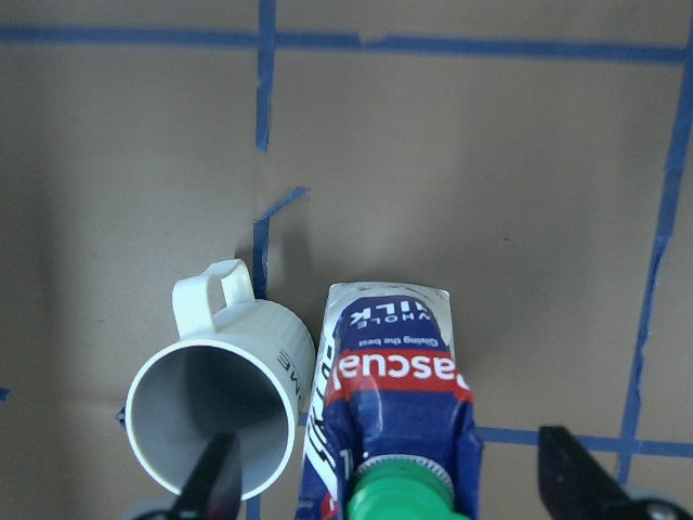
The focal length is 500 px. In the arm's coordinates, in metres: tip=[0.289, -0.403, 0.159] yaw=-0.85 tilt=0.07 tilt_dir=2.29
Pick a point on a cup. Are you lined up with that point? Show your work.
Cup: pixel (236, 374)
Spot straight below the gripper: (385, 422)
Offset right in the image ≈ -0.099 m
Offset up in the image ≈ -0.034 m (as if seen from straight overhead; perspective puts the point's pixel above the landing spot)
Image right, in the arm's axes = (cos(yaw), sin(yaw)) = (cos(-0.85), sin(-0.85)) = (0.660, -0.751)
Image up, in the arm's axes = (-sin(yaw), cos(yaw)) = (0.751, 0.660)
Move = offset right × image right + offset up × image up = -0.099 × (0.660, -0.751) + (-0.034) × (0.751, 0.660) = (-0.091, 0.052) m
New position = tip + move = (0.289, -0.403) + (-0.091, 0.052) = (0.198, -0.351) m
Distance to move = √((-0.091)² + 0.052²) = 0.105 m
Lined up (within 0.02 m)? 0.105 ≥ 0.02, so no
